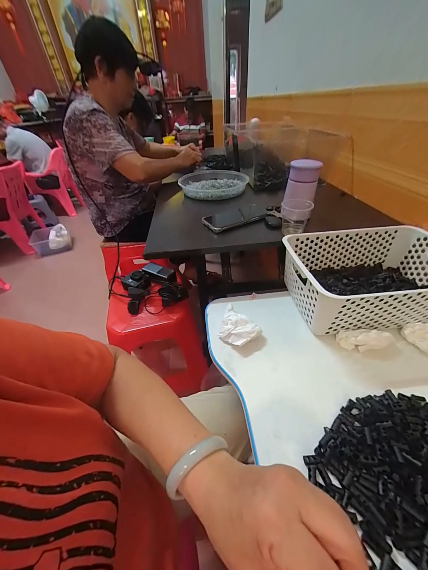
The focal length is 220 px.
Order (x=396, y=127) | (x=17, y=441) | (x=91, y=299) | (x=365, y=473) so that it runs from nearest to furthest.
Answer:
(x=17, y=441)
(x=365, y=473)
(x=396, y=127)
(x=91, y=299)

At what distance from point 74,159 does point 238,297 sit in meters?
0.899

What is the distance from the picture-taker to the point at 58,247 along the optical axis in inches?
85.60

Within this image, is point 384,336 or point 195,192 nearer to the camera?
point 384,336

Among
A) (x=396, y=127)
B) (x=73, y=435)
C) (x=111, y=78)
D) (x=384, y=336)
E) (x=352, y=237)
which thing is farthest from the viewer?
(x=111, y=78)

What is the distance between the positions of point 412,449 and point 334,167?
0.782 metres

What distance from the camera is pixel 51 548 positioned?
6.44 inches

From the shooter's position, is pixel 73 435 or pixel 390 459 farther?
pixel 390 459

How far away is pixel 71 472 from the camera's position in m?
0.200

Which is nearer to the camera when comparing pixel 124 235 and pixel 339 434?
pixel 339 434

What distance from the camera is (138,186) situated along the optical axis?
99.9cm

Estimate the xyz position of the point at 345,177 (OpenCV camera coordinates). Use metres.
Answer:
(0.449, -0.367, 0.746)

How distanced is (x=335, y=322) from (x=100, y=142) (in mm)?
965

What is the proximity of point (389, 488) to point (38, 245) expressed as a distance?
9.124 ft

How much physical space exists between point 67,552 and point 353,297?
40.4 cm

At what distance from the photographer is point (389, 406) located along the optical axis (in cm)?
30.0

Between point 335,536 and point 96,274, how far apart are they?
2.470 meters

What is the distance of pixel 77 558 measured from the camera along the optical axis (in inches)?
6.90

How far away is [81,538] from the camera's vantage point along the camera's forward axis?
184mm

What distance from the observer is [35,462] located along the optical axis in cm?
18.2

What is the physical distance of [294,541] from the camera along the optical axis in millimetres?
132

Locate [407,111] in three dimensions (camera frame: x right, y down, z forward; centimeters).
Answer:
(45.2, -40.7, 51.2)

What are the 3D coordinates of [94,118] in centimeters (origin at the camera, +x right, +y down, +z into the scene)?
(-43.4, -60.3, 79.2)
